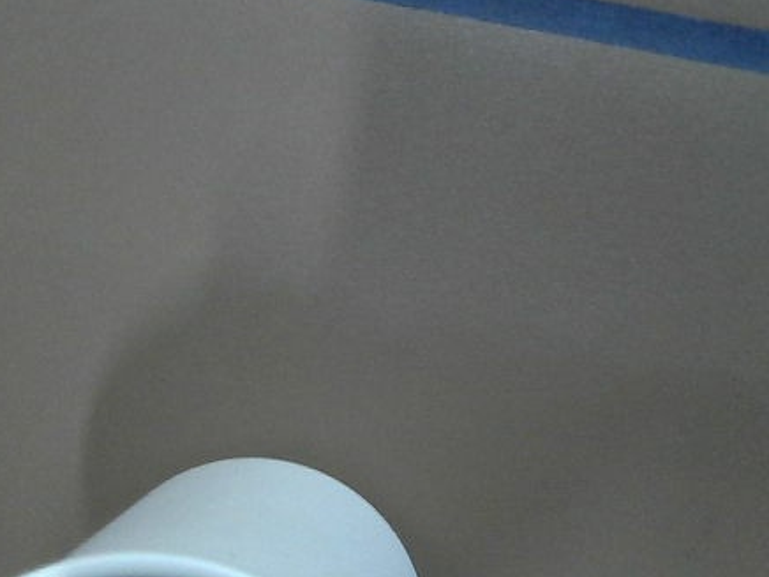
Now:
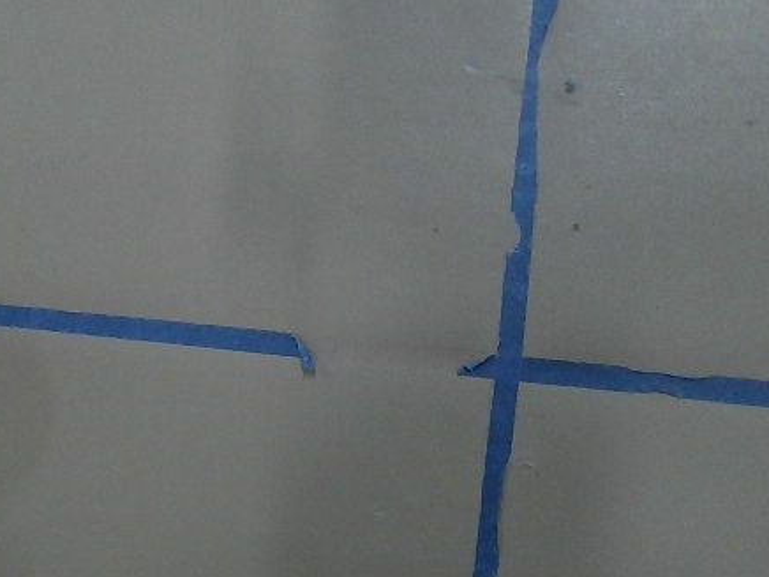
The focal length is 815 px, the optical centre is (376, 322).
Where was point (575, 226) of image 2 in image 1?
out of view
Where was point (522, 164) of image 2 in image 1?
out of view
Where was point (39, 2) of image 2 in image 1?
out of view
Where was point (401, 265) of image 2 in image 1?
out of view
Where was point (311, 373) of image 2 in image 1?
out of view
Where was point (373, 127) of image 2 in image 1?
out of view
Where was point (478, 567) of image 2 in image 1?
out of view
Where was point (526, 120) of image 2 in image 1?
out of view
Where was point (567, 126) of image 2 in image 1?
out of view
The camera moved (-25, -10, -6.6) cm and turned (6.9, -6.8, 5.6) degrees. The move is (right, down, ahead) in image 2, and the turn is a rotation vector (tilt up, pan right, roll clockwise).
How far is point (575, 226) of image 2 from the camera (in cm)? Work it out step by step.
In image 1: out of view, so can't triangulate
Depth ~ 31.9 cm
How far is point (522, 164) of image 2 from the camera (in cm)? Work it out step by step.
In image 1: out of view, so can't triangulate
Depth ~ 32.4 cm
